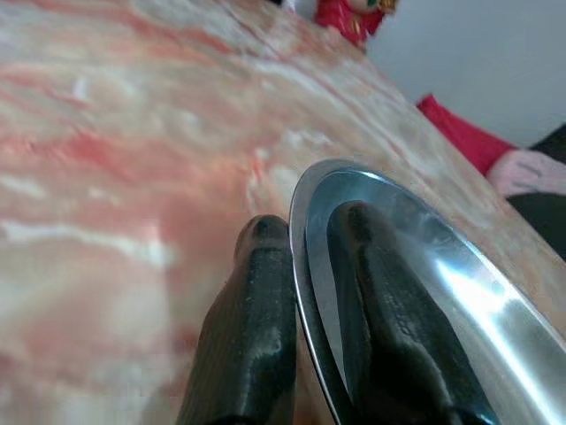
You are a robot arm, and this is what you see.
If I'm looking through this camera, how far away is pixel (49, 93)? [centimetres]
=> ~22.0 cm
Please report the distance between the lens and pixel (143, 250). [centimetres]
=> ~17.0 cm
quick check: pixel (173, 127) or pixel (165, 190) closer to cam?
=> Pixel (165, 190)
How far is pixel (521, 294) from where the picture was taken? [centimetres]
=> ~20.7 cm
